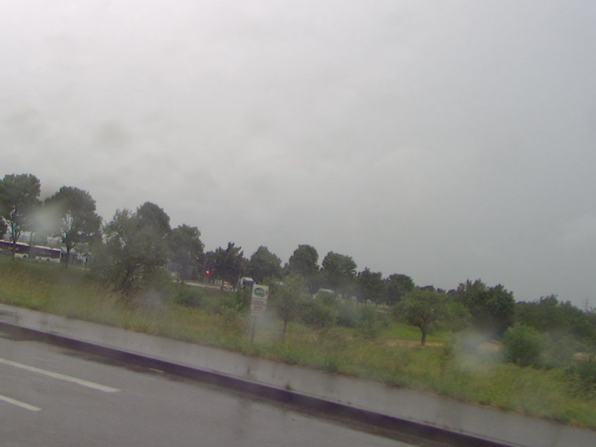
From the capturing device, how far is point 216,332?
40.9ft

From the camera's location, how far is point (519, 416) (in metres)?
8.72

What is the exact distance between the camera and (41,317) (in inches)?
456

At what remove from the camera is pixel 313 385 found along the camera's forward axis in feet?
28.8

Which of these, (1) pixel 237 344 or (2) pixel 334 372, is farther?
(1) pixel 237 344

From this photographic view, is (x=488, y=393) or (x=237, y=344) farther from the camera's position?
(x=237, y=344)

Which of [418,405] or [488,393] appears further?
[488,393]

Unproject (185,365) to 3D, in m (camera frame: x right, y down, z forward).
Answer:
(-1.61, 1.95, 8.54)

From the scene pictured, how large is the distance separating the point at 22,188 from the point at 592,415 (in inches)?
2654

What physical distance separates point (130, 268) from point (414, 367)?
117 feet

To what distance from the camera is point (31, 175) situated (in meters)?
67.8

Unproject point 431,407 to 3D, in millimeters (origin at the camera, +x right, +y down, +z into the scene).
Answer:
(1743, 2376, 8483)

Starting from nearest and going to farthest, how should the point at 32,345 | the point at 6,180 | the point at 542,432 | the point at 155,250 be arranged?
the point at 542,432 → the point at 32,345 → the point at 155,250 → the point at 6,180

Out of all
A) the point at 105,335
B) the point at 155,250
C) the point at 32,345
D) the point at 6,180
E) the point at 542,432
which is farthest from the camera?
the point at 6,180

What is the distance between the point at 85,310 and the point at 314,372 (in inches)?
214

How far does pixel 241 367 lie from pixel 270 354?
4.64 ft

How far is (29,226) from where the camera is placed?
218 ft

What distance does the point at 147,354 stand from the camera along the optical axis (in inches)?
352

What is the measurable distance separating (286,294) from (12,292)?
44.0 m

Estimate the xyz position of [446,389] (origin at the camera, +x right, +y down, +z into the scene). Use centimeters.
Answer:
(217, 239, 955)

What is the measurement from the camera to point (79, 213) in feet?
245

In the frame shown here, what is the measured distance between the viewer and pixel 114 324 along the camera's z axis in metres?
11.4

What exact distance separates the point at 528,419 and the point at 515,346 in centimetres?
6143
